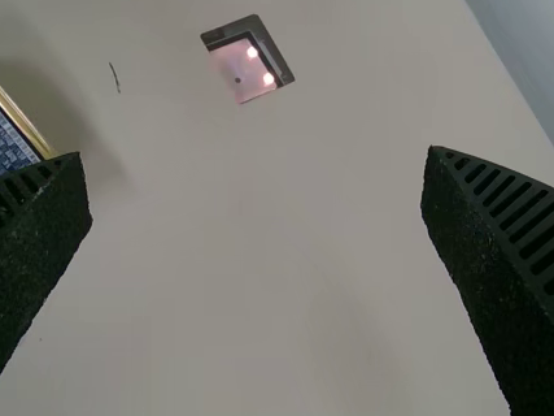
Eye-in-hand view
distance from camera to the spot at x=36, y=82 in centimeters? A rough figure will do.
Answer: Maybe 33 cm.
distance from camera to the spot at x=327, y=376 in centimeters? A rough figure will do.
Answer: Maybe 35 cm.
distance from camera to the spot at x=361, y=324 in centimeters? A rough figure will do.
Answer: Maybe 36 cm.
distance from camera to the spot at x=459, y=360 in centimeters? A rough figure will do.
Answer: Maybe 38 cm.
